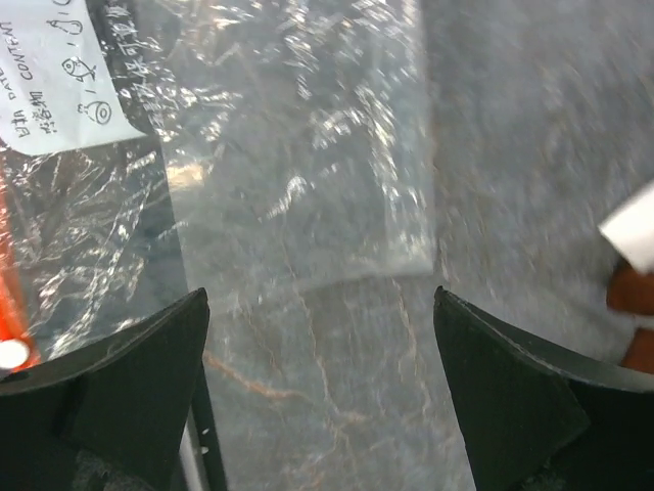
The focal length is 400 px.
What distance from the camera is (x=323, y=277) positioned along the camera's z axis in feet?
0.904

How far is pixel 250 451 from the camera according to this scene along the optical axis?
0.320 metres

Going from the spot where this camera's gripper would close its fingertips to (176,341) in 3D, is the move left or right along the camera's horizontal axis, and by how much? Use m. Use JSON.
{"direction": "left", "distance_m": 0.042}

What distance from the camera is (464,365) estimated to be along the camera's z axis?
0.388ft

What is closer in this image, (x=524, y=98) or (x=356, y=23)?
(x=356, y=23)

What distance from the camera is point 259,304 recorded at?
0.902 feet

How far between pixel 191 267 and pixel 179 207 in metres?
0.040

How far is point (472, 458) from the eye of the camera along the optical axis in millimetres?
113

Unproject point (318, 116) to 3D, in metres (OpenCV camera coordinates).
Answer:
(-0.004, -0.078, 0.238)

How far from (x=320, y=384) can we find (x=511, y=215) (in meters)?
0.188

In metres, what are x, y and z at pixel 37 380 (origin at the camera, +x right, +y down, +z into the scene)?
(-0.054, 0.025, 0.074)

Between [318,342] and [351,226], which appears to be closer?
[351,226]

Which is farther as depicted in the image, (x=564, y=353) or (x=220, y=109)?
(x=220, y=109)

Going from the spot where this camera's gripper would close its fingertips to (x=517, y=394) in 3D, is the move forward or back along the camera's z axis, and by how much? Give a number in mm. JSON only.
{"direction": "back", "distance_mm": 63}

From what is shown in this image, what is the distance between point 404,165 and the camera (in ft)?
0.840

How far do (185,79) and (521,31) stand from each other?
200 mm

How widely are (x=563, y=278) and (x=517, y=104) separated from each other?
141 mm

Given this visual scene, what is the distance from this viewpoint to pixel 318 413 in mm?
317

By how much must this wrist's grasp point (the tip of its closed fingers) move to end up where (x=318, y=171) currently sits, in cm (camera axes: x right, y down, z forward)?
(-0.2, -6.7, 10.0)

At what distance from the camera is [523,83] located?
0.249 metres

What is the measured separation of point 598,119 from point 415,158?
129mm

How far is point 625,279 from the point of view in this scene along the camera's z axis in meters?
0.295

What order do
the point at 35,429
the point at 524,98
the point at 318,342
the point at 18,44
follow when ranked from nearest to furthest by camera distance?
1. the point at 35,429
2. the point at 18,44
3. the point at 524,98
4. the point at 318,342

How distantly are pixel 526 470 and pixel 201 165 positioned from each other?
0.706 feet

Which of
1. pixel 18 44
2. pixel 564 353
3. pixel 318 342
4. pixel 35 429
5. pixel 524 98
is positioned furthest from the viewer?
pixel 318 342

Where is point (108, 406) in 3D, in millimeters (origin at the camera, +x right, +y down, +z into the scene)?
(-44, 33, 81)

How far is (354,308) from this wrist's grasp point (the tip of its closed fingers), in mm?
143
